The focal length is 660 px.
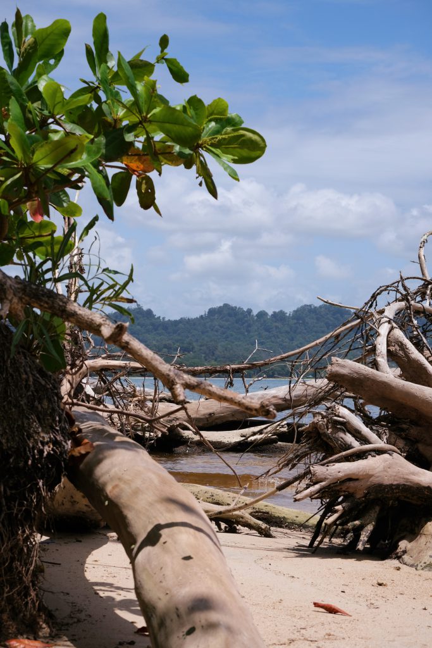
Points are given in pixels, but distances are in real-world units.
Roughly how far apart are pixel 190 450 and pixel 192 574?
11.8 meters

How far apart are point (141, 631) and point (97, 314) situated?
164 cm

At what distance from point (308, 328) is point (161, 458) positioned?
73.4ft

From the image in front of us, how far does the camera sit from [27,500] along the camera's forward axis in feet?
9.48

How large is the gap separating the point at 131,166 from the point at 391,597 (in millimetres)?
3006

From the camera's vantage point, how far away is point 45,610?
304 cm

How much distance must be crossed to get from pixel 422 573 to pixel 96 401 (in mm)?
2654

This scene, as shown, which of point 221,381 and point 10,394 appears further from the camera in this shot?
point 221,381

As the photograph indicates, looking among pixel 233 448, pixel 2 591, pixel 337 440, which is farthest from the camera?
pixel 233 448

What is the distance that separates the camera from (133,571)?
8.50 feet

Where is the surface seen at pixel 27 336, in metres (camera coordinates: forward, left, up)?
(3.12, 0.89, -0.06)

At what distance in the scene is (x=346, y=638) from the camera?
323 cm

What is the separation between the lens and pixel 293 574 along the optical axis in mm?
4449

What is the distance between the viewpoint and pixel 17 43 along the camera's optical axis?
8.87 ft

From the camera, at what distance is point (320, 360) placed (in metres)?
6.35

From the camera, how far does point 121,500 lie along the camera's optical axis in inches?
112

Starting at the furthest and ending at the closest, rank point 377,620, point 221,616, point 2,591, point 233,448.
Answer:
point 233,448 → point 377,620 → point 2,591 → point 221,616

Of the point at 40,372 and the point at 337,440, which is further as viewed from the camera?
the point at 337,440

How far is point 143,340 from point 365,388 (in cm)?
1206

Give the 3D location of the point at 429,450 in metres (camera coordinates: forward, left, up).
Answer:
(5.55, -1.79, -1.07)

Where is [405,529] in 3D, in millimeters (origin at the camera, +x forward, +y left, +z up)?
(5242, -1501, -1629)

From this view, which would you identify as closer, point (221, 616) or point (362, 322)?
point (221, 616)

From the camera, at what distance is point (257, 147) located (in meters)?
2.48
